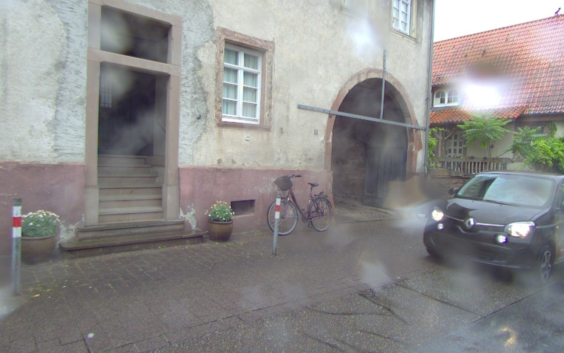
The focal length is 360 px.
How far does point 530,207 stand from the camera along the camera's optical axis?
18.0ft

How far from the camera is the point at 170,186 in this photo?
20.0 feet

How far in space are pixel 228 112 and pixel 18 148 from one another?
3505mm

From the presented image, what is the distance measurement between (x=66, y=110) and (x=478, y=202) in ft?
20.7

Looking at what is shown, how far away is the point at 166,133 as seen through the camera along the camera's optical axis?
5.98 meters

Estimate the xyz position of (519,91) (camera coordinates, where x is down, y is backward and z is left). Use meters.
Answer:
(-4.15, -19.06, -12.08)

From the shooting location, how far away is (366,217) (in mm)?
10010

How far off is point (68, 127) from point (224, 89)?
2.83 metres

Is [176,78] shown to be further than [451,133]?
No

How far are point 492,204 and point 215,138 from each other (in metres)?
4.63

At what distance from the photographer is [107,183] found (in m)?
6.10

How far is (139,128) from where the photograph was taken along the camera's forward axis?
289 inches

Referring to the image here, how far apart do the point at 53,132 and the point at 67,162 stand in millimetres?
440

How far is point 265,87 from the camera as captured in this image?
24.1 ft

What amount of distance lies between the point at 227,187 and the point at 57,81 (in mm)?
3195

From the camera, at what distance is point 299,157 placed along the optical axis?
803cm

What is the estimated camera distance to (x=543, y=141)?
51.5 feet

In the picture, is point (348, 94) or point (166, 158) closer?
point (166, 158)

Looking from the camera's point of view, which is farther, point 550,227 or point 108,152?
point 108,152

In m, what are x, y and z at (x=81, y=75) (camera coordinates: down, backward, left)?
(-1.41, -5.03, 2.94)

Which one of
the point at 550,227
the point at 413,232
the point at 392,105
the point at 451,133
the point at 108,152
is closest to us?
the point at 550,227

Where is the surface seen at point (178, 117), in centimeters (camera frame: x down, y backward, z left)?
(-98, -604, 180)

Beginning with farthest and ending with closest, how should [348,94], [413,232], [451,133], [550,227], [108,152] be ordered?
[451,133]
[348,94]
[413,232]
[108,152]
[550,227]
